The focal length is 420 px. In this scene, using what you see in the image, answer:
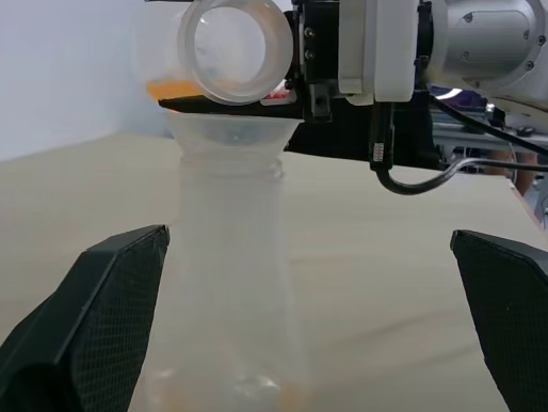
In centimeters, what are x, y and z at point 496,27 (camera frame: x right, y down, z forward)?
(11.0, -8.8, 20.4)

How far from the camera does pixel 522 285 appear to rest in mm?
72

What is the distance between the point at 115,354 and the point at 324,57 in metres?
0.149

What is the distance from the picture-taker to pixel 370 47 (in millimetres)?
165

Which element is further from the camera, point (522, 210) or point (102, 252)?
point (522, 210)

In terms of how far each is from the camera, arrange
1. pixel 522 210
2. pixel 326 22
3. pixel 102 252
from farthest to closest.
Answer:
pixel 522 210, pixel 326 22, pixel 102 252

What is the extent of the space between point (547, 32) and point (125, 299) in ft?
0.790

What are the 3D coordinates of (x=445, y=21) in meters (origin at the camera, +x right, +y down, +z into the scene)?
(0.083, -0.089, 0.201)

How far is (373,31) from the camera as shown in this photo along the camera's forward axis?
165 millimetres

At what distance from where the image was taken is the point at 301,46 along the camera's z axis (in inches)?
7.01

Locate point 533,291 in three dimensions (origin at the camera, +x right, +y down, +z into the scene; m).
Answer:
(0.044, 0.014, 0.069)

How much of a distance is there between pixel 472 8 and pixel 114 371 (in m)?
0.222

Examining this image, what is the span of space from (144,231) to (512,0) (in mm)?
212

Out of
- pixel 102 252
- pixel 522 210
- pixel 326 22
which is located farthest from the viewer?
pixel 522 210

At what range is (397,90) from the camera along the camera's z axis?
0.557ft

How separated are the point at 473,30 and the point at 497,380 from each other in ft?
0.599

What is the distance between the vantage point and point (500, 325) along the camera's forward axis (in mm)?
77

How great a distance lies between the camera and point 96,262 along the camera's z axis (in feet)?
0.235

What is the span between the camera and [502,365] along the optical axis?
0.075 metres

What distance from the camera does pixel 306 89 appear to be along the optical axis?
0.188 m

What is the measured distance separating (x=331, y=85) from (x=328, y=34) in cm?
2.1

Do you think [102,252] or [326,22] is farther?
[326,22]
